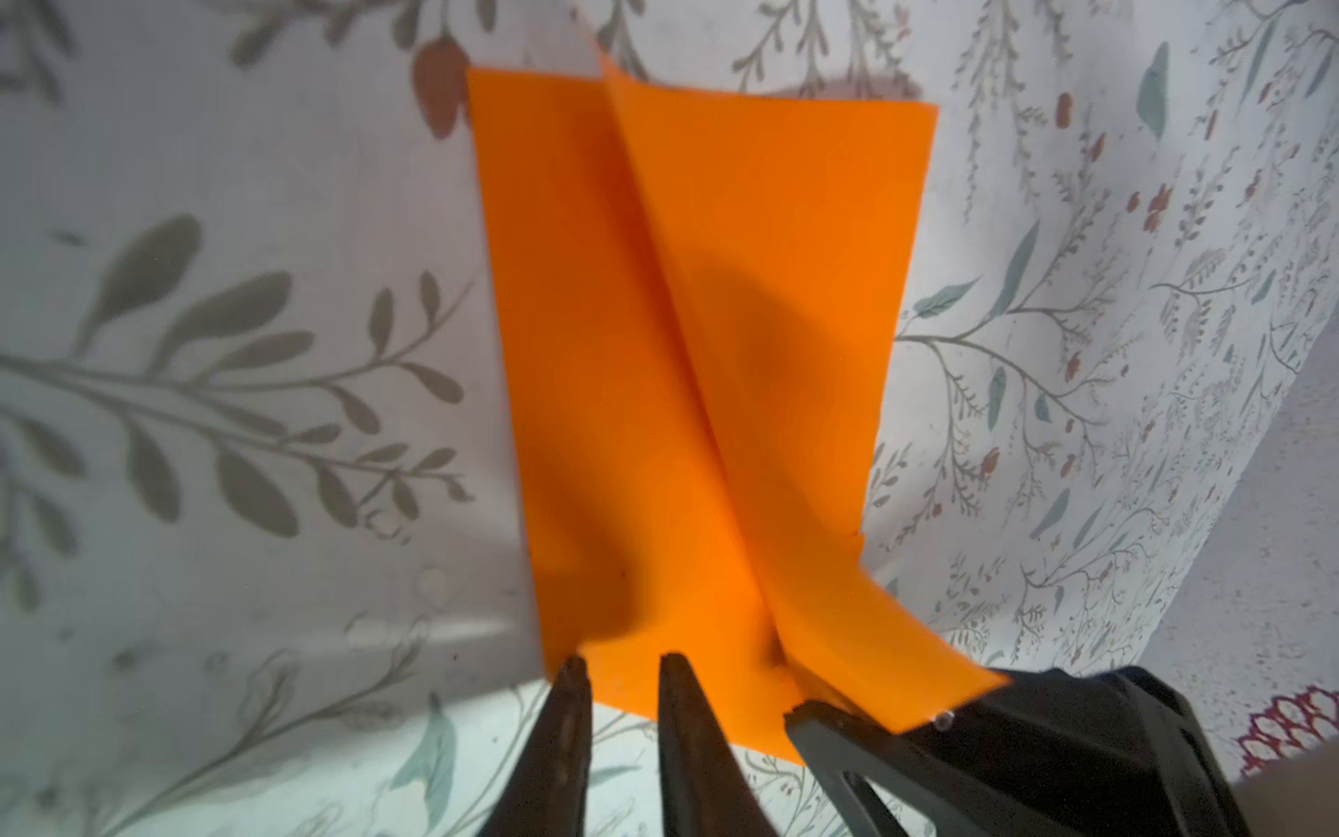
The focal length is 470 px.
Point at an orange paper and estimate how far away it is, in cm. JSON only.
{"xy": [704, 224], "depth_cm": 8.3}
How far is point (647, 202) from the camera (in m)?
0.076
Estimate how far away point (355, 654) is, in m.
0.078
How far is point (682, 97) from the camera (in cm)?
7.5
